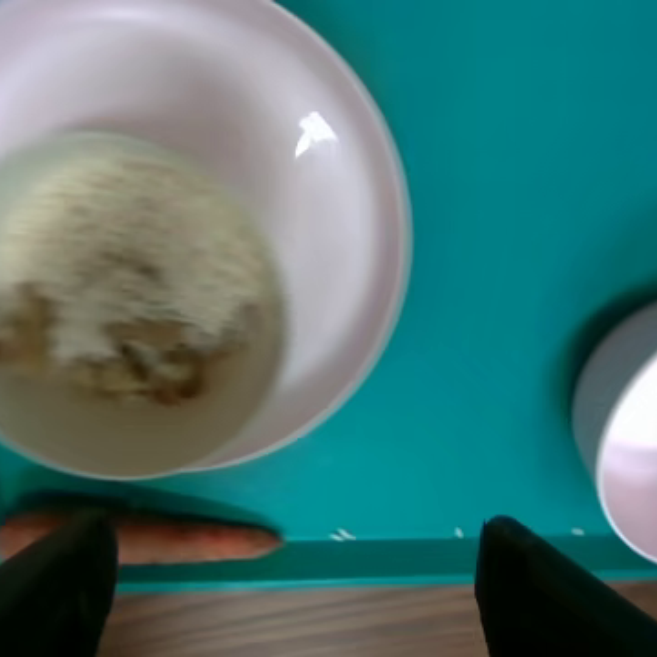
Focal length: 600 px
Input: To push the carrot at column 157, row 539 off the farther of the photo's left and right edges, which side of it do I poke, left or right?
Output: Left
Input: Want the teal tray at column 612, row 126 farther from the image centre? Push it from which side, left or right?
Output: Left
